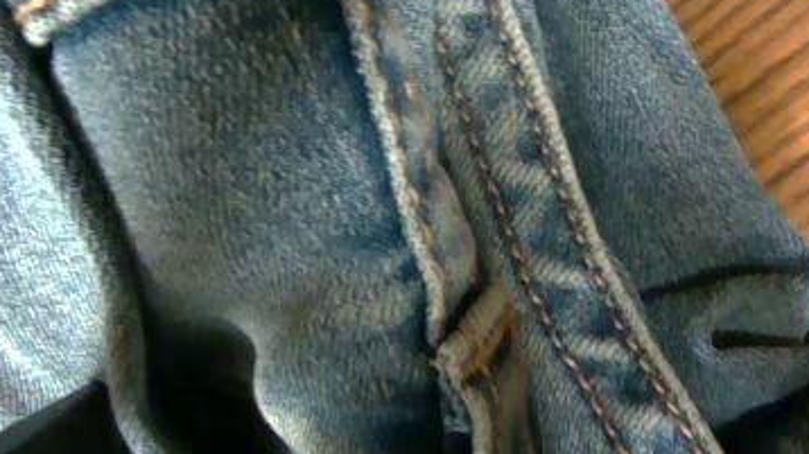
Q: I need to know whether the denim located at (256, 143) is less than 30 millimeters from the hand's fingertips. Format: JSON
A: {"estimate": false}
